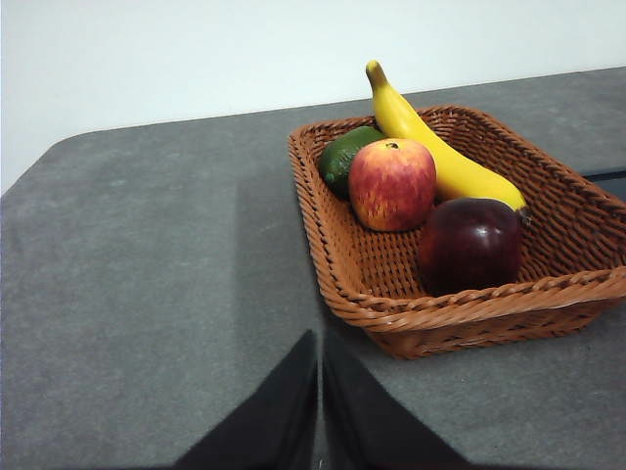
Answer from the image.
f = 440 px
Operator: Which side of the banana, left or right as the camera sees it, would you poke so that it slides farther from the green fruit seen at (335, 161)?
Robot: left
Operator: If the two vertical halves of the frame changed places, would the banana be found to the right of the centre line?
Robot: no
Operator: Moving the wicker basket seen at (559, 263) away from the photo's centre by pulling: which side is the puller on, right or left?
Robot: right
